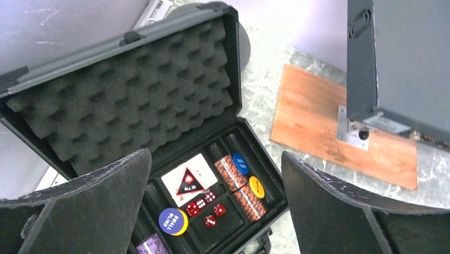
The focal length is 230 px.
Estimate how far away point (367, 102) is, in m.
0.243
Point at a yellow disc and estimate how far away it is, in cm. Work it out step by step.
Position in the image: (257, 187)
Edge pixels: (250, 177), (263, 197)
Apparent span = sqrt((263 - 250)^2 + (197 - 177)^2) = 24 px
Physical span: about 4.9 cm
Distance = focal length * physical span / apparent span = 230 * 4.9 / 24 = 47.0 cm
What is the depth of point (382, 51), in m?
0.256
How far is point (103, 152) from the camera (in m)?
0.355
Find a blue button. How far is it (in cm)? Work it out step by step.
Position in the image: (241, 164)
Edge pixels: (234, 153), (246, 174)
Apparent span = sqrt((246 - 234)^2 + (174 - 153)^2) = 24 px
Physical span: about 4.9 cm
Distance = focal length * physical span / apparent span = 230 * 4.9 / 24 = 47.0 cm
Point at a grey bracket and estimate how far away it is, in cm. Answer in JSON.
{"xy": [347, 128], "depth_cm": 59.8}
